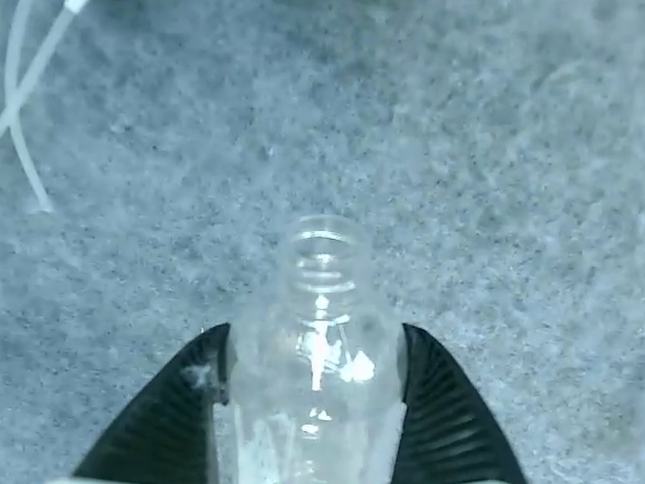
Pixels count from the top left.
| camera depth of pixel [429, 76] | 0.153 metres |
| spatial distance pixel [109, 155] to pixel [631, 317] | 0.192 metres |
| more remote of pixel [444, 63] and pixel [585, 270] | pixel [585, 270] |
| camera-to-pixel [109, 155] distance | 0.163 metres |
| pixel [181, 253] distance to camera | 0.174 metres |
| viewer distance to pixel [520, 180] | 0.164 metres |
| pixel [520, 180] distance from pixel [444, 63] | 0.046 metres |
